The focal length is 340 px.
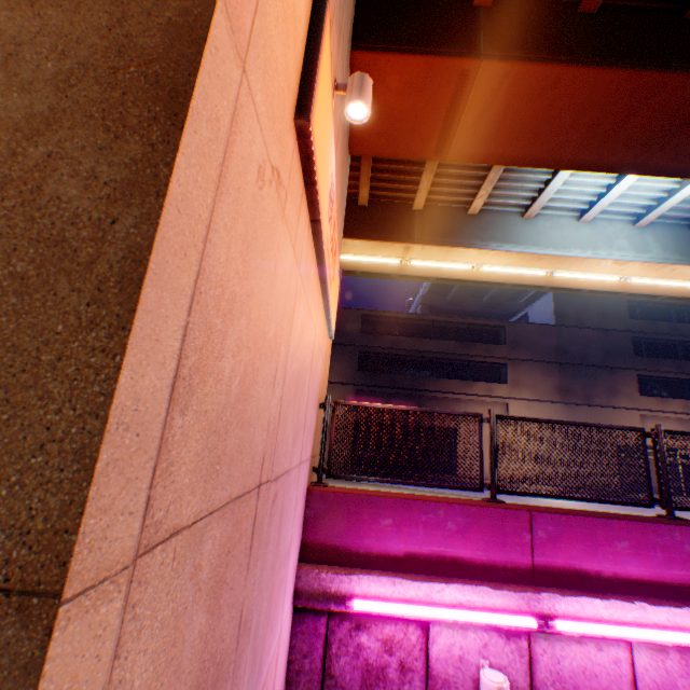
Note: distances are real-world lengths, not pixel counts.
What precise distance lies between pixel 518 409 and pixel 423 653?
24253 mm

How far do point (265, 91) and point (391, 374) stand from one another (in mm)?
25008

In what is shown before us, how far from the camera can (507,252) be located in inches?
426

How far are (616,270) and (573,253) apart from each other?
1.85 metres

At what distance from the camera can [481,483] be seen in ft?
16.9

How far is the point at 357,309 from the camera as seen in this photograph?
27297mm

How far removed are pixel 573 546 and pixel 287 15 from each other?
5.93 m

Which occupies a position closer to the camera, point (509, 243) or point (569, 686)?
point (569, 686)

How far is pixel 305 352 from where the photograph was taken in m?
3.35

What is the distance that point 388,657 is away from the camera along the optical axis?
160 inches

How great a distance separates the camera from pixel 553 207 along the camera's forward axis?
36.1 ft

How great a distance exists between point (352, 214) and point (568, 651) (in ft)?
35.4

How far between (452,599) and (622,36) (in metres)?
8.95

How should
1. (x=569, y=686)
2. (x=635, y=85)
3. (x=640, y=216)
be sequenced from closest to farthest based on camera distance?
(x=569, y=686) → (x=635, y=85) → (x=640, y=216)

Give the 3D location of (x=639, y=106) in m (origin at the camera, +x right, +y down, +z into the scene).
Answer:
(5.16, -4.18, 6.04)

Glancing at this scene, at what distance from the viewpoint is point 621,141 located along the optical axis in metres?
6.73

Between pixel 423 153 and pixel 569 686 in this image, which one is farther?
pixel 423 153

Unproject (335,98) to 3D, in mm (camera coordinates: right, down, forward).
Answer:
(-109, -2932, 4105)

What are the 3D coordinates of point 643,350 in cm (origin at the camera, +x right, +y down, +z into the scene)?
(2294, 46, 2655)

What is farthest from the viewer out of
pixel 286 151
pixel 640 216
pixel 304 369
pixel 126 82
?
pixel 640 216

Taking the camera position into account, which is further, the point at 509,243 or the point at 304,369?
the point at 509,243

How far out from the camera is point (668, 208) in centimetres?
1006

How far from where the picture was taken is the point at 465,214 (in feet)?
36.4
